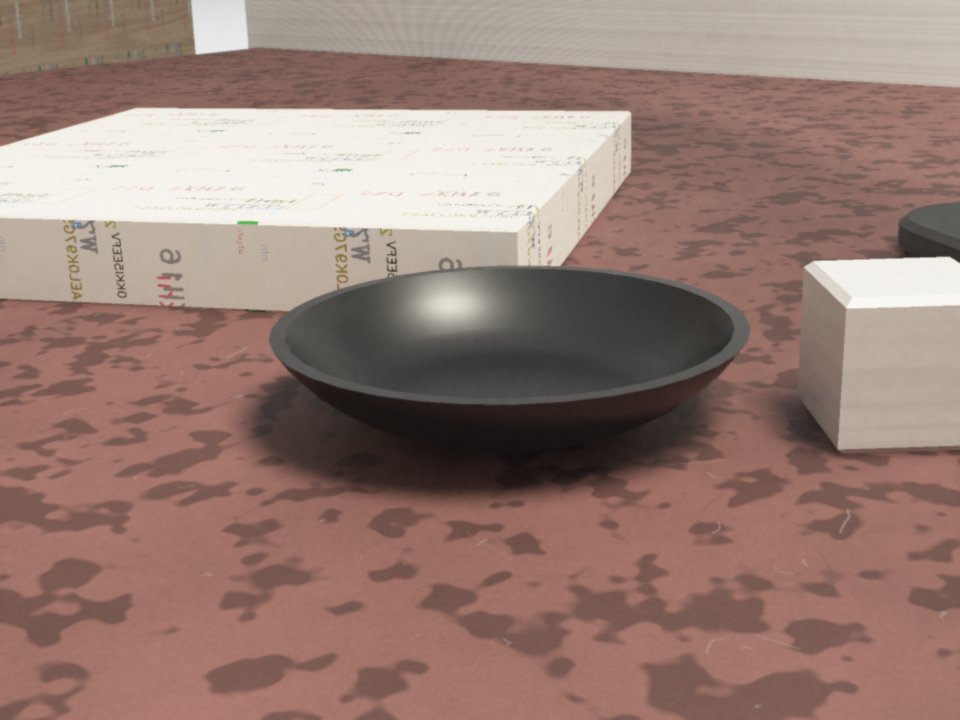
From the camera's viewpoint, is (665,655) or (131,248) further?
(131,248)

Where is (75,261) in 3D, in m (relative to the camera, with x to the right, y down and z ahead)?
(-0.105, -0.026, 0.348)

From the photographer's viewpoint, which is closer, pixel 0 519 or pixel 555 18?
pixel 0 519

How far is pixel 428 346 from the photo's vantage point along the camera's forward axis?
0.949 feet

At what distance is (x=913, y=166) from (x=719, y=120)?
145mm

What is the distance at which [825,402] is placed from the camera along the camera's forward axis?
0.809 ft

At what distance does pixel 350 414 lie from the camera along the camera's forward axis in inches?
9.36

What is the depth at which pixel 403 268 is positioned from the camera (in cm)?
32.7

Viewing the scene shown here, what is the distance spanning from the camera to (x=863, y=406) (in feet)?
0.778

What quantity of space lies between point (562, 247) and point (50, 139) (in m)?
0.207

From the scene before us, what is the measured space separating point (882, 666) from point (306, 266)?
0.197 metres

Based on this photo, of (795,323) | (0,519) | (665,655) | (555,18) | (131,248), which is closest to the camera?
(665,655)

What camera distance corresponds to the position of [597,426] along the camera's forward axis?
227mm

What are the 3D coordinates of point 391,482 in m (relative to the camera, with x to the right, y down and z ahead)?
(-0.016, 0.021, 0.234)

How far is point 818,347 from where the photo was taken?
250mm

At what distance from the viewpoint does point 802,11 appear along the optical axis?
78.8 cm

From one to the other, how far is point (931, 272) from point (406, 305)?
110mm

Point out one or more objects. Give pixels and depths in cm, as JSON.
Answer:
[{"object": "bowl", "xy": [509, 353], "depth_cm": 28.9}]
